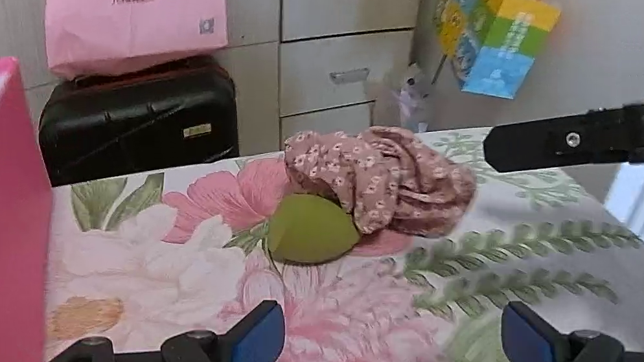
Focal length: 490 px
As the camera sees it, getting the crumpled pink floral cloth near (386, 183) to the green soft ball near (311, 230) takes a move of 41 mm to the left, 26 mm down and 1 mm forward.
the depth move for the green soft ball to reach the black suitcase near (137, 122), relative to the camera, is farther
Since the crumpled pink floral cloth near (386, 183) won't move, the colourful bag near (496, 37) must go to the left in the image to meet it.
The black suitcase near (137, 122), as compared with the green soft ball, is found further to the left in the image.
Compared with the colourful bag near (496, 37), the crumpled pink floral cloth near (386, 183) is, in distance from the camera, closer.
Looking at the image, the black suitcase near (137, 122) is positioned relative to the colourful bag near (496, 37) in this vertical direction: down.
